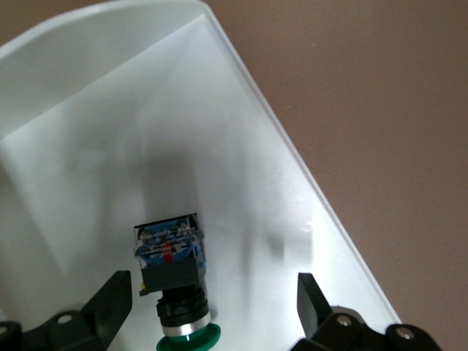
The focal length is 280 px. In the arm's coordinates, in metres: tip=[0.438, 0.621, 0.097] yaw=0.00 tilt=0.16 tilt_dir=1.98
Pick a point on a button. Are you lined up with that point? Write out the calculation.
Button: pixel (173, 281)
Where the gripper would land: (221, 266)
Error right in the picture ~ -0.025 m
Error up in the picture ~ 0.000 m
Picture right, in the arm's axes = (cos(yaw), sin(yaw)) = (cos(0.00), sin(0.00)) = (1.000, 0.000)
Picture up, in the arm's axes = (-sin(yaw), cos(yaw)) = (0.000, 1.000)
Move = error right * picture right + error up * picture up = -0.025 * (1.000, 0.000) + 0.000 * (0.000, 1.000) = (-0.025, 0.000) m
Goal = tip + move = (0.438, 0.621) + (-0.025, 0.000) = (0.413, 0.621) m
Distance to move = sqrt((-0.025)**2 + 0.000**2) = 0.025 m
Lined up (within 0.02 m)? 0.025 >= 0.02, so no
